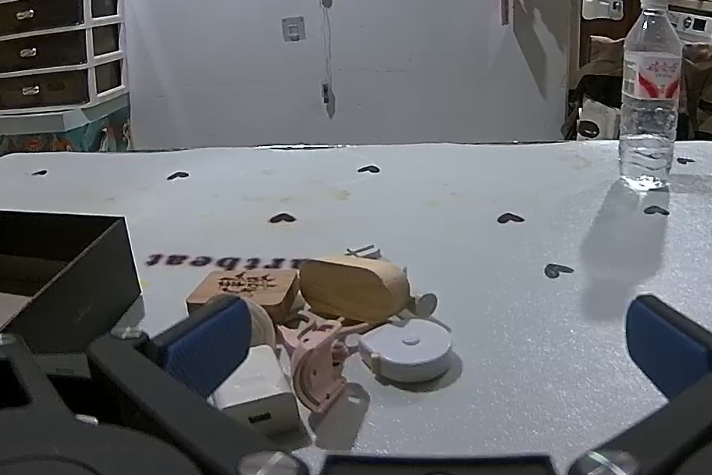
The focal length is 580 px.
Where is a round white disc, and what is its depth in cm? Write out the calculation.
Location: (408, 349)
Edges: (366, 363), (450, 342)
Span in pixels = √((450 - 366)² + (363 - 342)²) = 87 px
Real span ≈ 5.4 cm
Distance from the camera = focal length · real span / span in pixels = 580 · 5.4 / 87 = 36.0 cm
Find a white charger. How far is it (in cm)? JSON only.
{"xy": [256, 384], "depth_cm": 28.8}
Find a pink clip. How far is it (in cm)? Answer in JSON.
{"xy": [318, 365], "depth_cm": 31.2}
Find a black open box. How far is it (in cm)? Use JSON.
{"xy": [6, 279], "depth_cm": 40.9}
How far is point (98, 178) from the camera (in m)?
0.687
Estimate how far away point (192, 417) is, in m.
0.063
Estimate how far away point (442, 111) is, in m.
1.382
